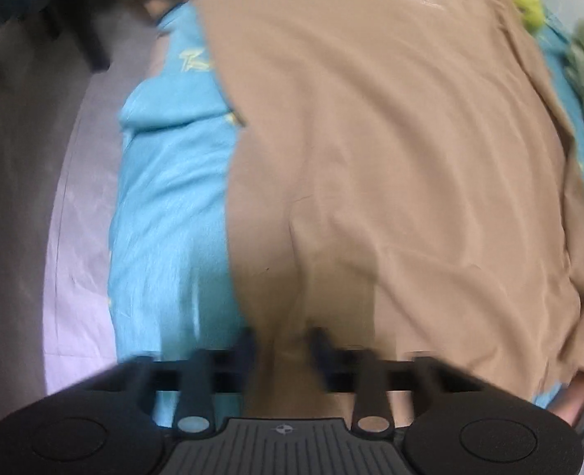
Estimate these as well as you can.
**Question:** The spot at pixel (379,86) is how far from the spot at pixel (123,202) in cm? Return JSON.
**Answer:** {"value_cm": 21.2}

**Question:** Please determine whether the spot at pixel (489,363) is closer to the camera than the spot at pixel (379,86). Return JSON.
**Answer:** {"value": true}

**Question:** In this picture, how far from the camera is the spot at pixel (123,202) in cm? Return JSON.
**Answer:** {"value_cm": 20.4}

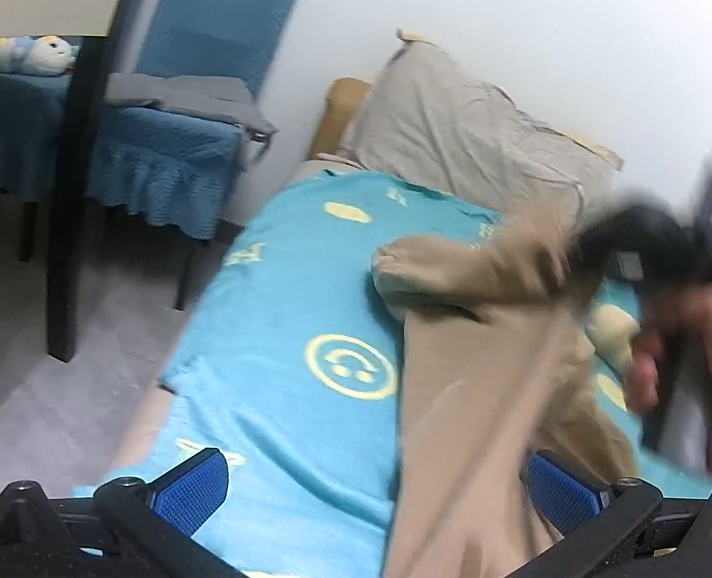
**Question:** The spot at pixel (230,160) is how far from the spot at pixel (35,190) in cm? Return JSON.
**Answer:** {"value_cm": 44.4}

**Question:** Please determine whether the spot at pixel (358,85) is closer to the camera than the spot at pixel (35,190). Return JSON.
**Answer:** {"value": false}

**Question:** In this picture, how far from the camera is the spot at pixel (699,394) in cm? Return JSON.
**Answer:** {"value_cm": 18.7}

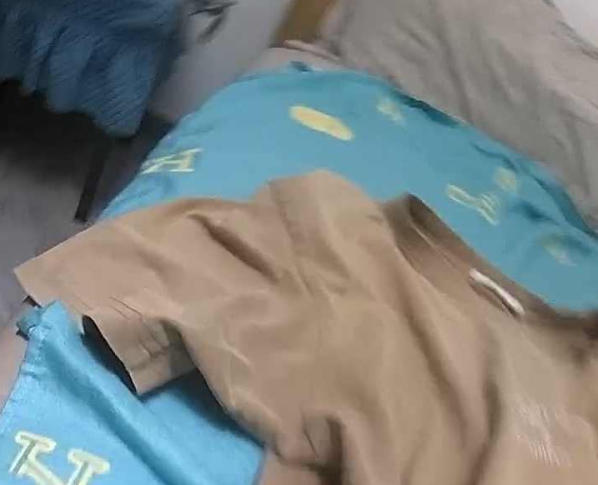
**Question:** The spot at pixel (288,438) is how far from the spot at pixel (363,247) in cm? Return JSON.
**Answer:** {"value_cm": 19.5}

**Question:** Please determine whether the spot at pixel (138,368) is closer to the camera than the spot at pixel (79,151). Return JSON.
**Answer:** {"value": true}

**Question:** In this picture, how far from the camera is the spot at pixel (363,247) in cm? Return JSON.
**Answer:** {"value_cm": 43.4}

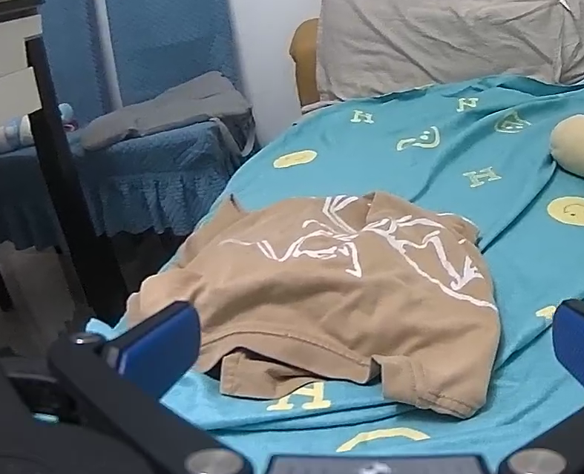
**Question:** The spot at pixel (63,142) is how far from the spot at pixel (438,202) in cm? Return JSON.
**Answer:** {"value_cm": 66.6}

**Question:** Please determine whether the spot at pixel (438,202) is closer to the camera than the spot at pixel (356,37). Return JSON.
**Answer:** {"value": true}

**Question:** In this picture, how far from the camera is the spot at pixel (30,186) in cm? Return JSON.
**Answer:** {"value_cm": 125.1}

